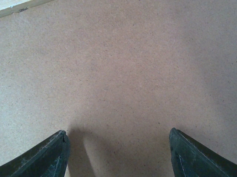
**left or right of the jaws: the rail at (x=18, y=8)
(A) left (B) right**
A

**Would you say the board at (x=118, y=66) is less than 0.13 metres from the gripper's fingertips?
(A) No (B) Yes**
B

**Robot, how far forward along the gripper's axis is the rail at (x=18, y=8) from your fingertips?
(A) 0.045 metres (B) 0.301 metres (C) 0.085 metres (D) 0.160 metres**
C

